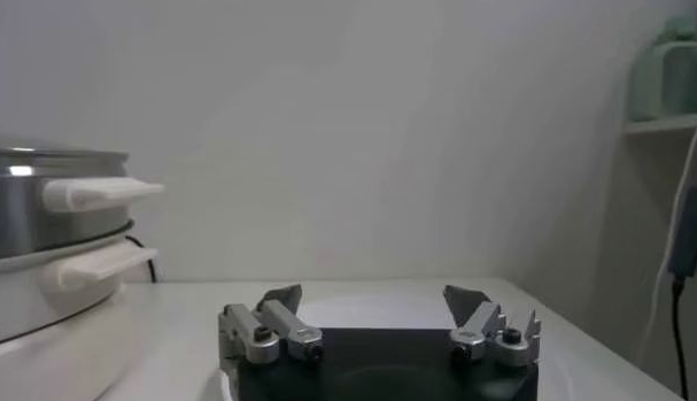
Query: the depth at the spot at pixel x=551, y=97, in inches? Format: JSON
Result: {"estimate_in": 26.8}
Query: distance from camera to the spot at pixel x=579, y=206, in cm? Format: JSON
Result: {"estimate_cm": 71.1}
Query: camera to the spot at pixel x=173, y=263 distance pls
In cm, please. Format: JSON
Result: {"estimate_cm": 67.8}
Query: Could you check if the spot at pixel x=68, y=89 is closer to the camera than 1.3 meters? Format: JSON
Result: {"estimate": true}
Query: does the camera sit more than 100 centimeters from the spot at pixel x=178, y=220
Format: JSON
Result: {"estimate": false}
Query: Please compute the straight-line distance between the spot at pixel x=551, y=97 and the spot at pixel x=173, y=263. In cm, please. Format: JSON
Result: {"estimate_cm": 74.0}
